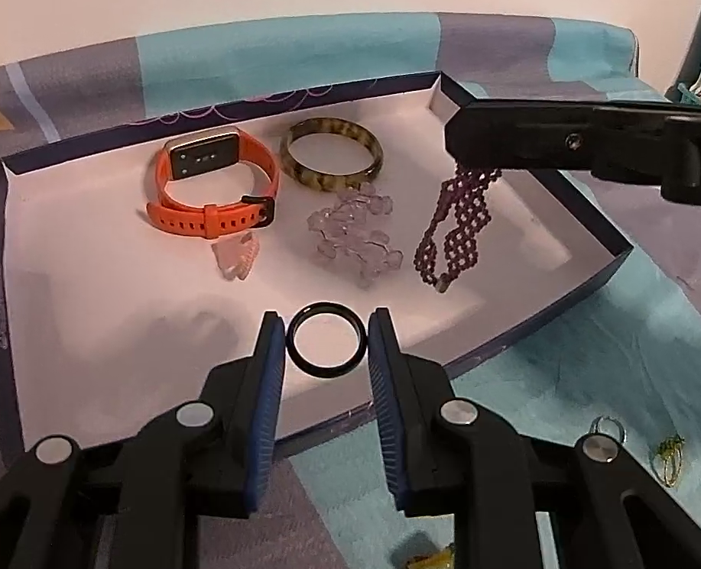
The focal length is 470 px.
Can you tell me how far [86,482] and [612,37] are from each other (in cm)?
66.4

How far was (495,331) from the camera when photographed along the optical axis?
21.9 centimetres

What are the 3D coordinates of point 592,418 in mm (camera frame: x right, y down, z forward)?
(114, 67, 196)

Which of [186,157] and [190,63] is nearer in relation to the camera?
[186,157]

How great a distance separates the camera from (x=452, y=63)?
38.9 cm

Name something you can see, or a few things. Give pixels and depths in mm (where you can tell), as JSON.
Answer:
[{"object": "silver ring", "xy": [605, 428]}, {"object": "mottled brown bangle", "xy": [332, 156]}, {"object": "shallow white box", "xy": [14, 325], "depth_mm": 168}, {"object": "orange watch", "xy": [215, 187], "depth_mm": 246}, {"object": "clear bead bracelet", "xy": [354, 234]}, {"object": "black ring", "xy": [326, 344]}]

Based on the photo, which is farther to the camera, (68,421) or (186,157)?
(186,157)

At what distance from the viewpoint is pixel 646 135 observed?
0.291 ft

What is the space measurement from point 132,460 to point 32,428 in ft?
0.372

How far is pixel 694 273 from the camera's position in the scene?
266 millimetres

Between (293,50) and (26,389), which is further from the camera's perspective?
(293,50)

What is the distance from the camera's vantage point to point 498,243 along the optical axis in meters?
0.256

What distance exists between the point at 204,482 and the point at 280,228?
177 mm

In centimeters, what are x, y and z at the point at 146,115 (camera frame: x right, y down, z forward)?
(-14.5, -11.6, 29.5)

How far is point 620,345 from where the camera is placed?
223mm

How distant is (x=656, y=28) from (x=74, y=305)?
0.821 m

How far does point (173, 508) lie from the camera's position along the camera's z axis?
0.061 m

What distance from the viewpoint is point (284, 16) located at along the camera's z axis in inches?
12.12
